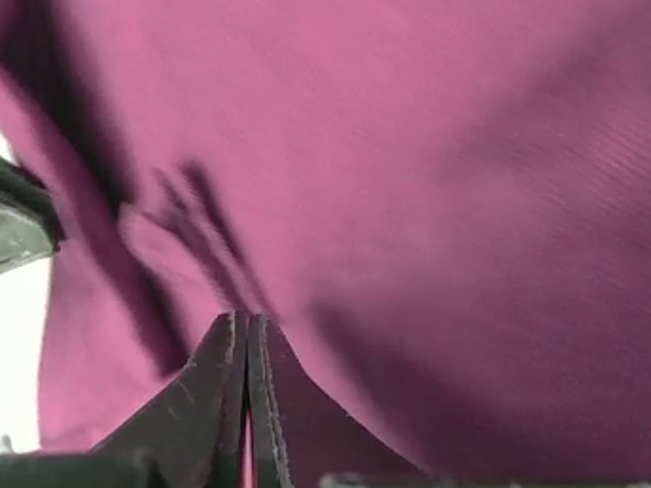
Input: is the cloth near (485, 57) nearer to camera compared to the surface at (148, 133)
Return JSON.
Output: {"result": true}
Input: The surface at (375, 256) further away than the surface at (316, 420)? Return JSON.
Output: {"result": true}
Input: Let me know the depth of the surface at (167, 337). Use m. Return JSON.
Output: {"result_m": 0.214}
